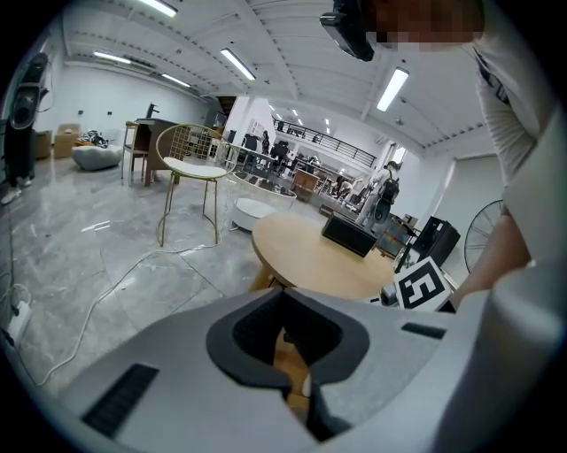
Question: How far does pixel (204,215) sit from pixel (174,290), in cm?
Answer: 80.1 cm.

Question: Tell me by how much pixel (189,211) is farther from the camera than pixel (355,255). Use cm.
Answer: 62.9 cm.

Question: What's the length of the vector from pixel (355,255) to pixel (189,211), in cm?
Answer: 134.4 cm.

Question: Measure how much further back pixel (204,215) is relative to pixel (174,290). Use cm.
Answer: 66.8 cm.

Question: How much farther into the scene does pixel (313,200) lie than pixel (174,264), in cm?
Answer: 328.7 cm.

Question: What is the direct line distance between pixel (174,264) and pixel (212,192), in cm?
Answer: 133.6 cm.

